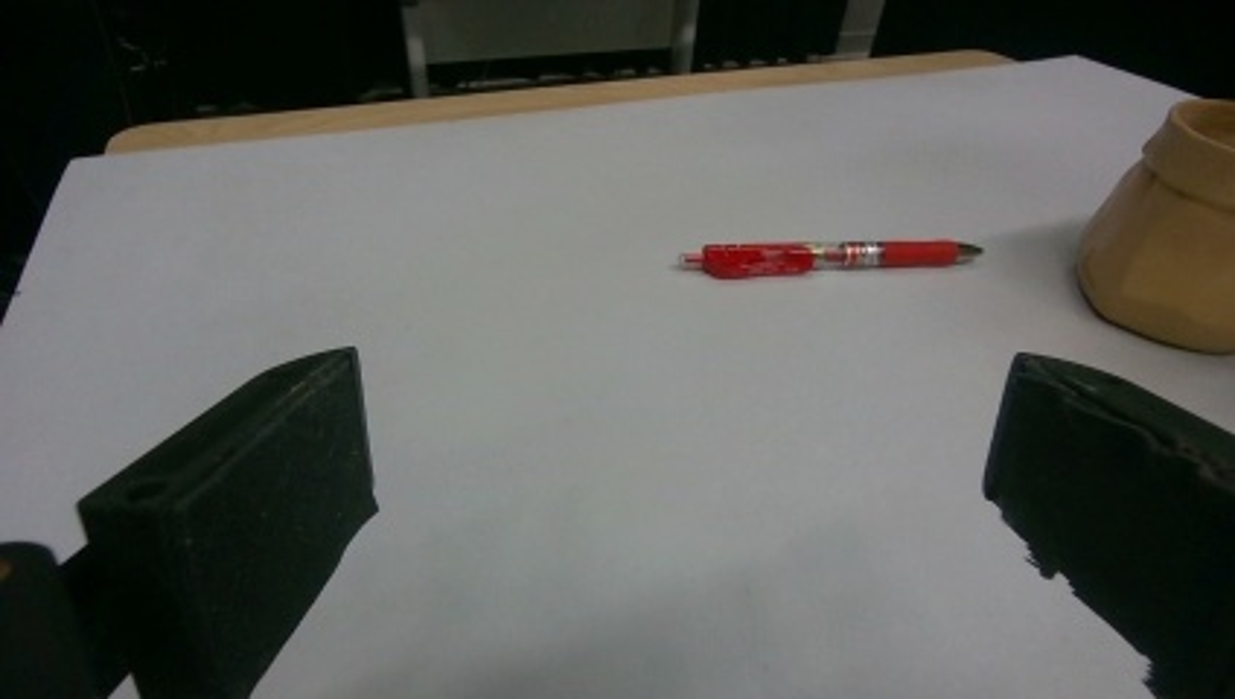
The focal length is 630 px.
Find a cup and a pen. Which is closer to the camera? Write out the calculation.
Cup: pixel (1163, 234), depth ≈ 25.0 cm
Pen: pixel (828, 257), depth ≈ 29.0 cm
Compare the depths: 25.0 < 29.0
Closer to the camera: cup
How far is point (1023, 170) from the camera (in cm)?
39.5
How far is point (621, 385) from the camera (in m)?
0.230
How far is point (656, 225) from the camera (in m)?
0.317
